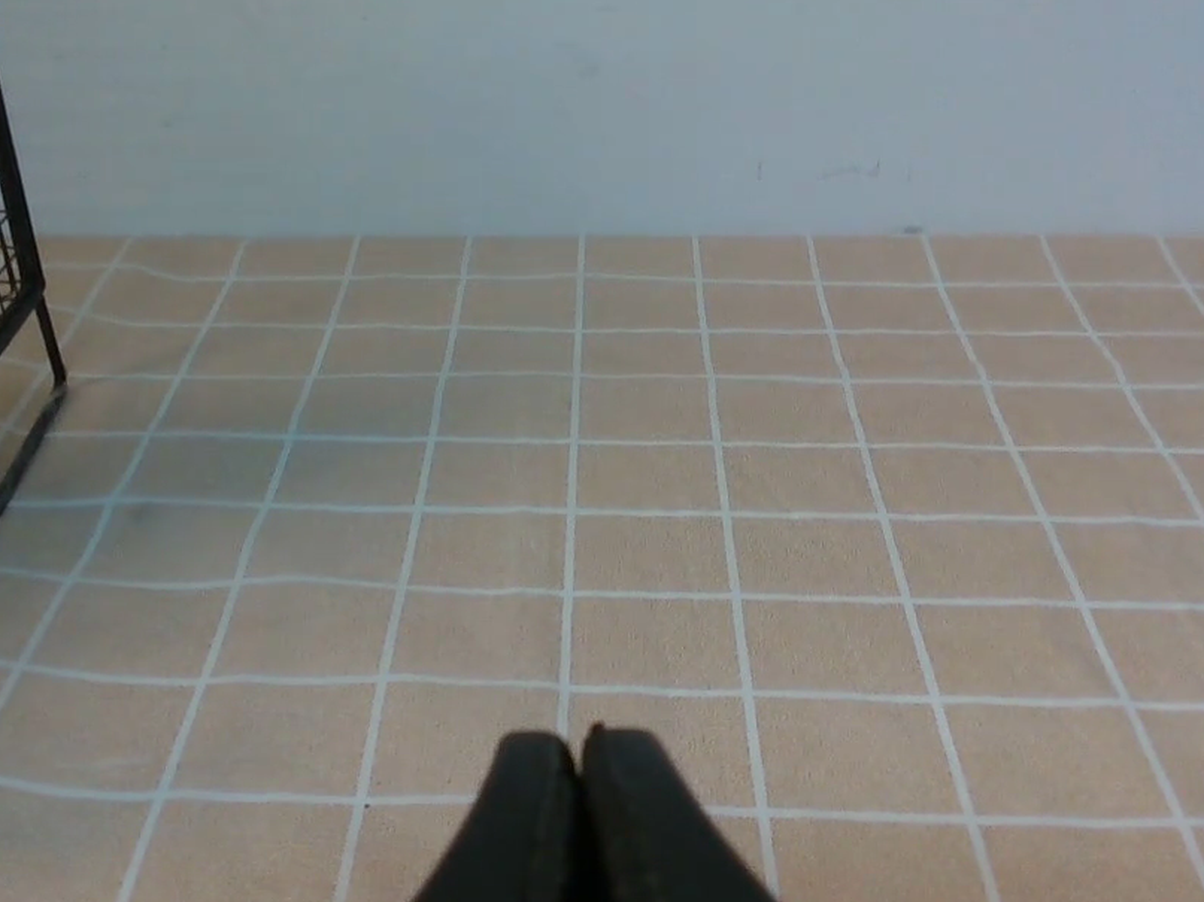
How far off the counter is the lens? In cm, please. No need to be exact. The camera is at 25cm.
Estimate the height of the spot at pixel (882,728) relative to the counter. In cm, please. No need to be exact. Its height is 0cm.
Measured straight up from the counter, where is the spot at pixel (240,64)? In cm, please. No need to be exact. It's 8cm up.
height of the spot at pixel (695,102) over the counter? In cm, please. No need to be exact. Its height is 6cm.
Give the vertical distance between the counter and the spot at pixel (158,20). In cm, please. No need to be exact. It's 9cm up.
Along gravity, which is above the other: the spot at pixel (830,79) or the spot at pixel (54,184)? It's the spot at pixel (830,79).
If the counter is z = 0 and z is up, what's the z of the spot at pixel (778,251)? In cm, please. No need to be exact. Its height is 0cm.
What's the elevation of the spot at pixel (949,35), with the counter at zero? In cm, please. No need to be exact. Its height is 9cm.
